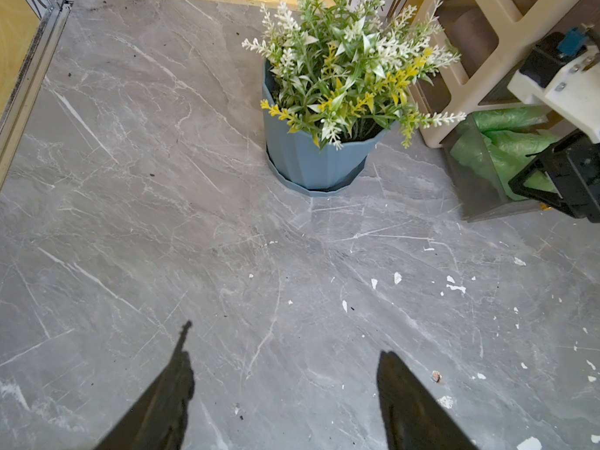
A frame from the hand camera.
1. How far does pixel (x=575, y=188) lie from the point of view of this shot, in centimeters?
approx. 23.9 cm
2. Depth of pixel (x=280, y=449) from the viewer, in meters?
approx. 0.278 m
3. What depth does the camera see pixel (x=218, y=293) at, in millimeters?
approx. 309 mm
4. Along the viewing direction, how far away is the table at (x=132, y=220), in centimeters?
approx. 31.4 cm
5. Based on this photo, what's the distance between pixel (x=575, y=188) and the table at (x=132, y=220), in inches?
approx. 16.0 in
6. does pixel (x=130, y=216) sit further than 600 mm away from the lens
nope
